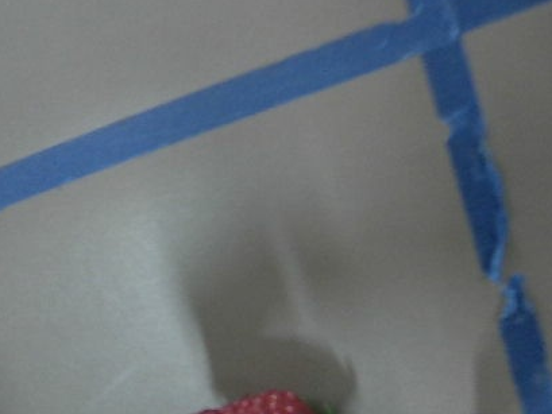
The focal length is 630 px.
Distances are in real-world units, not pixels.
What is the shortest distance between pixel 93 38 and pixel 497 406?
139mm

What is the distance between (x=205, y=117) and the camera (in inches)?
6.15

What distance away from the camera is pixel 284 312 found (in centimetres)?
16.3

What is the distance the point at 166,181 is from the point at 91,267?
32 mm

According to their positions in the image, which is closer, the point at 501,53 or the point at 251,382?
the point at 501,53

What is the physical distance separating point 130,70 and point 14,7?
3.3 cm

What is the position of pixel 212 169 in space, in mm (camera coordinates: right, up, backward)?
(-16, 9, -158)

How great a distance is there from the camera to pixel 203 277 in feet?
0.537

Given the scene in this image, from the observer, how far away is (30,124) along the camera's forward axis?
0.162 metres

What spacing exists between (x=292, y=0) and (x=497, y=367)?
0.343 ft

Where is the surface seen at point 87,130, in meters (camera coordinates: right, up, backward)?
(-0.048, 0.020, -0.160)

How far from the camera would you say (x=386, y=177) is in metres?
0.154

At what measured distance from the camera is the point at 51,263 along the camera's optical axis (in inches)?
6.60

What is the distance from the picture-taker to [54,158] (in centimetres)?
16.3

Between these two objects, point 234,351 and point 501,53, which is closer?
point 501,53

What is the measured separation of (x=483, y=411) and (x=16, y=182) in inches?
5.35

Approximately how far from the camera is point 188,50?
154 millimetres

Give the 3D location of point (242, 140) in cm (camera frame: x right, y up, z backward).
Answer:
(-0.8, 1.6, -15.6)

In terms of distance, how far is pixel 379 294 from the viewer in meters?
0.159
